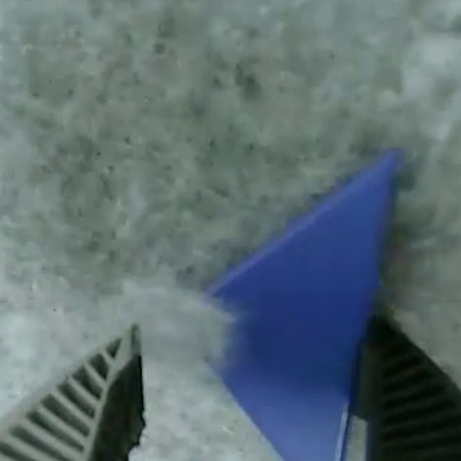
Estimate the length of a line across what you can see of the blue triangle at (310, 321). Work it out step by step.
Actual size ≈ 2.5 cm
Edges: (223, 305), (363, 332)
Size in pixels = √((363 - 223)² + (332 - 305)²) = 143 px
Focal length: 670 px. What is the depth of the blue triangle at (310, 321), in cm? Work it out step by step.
Depth = focal length × actual size / size in pixels = 670 × 2.5 / 143 = 11.7 cm
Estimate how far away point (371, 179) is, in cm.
10.9
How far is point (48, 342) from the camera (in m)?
0.135
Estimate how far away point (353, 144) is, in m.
0.113
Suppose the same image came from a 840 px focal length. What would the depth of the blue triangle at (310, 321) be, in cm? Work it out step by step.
Depth = focal length × actual size / size in pixels = 840 × 2.5 / 143 = 14.7 cm
